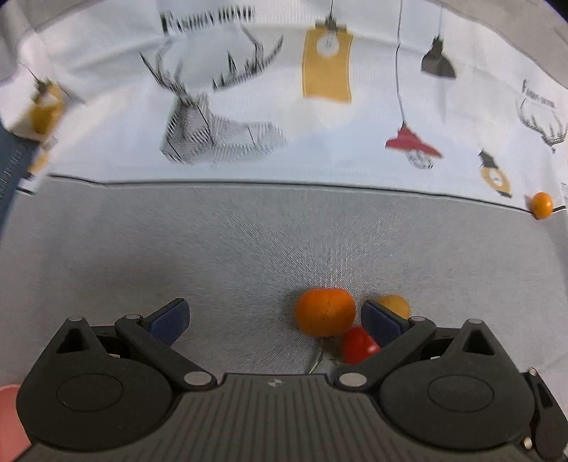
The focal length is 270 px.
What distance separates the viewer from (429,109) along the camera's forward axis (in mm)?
285

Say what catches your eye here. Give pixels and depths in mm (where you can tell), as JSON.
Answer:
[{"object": "yellow fruit", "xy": [394, 305]}, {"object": "large orange", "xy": [325, 316], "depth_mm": 155}, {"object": "red tomato", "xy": [357, 345], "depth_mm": 149}, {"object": "grey cloth", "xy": [249, 242], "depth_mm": 202}]

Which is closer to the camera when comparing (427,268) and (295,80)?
(427,268)

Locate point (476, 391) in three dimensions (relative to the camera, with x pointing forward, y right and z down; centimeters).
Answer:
(4.4, 5.0, 3.9)

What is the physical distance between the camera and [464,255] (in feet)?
0.672

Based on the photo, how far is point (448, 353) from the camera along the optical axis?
0.063 m

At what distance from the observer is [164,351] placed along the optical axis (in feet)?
0.233

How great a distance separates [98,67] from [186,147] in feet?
0.665

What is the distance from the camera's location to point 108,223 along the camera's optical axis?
198mm

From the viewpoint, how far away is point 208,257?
7.62 inches

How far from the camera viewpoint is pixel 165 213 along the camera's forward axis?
0.208 meters

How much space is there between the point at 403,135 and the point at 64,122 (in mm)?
444

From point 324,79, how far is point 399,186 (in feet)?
0.533

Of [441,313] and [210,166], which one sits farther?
[210,166]

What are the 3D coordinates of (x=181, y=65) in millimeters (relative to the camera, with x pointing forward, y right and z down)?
(261, -119, -212)

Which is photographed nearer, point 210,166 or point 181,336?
point 181,336

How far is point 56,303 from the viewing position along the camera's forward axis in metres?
0.157

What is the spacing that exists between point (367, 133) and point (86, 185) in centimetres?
30.2
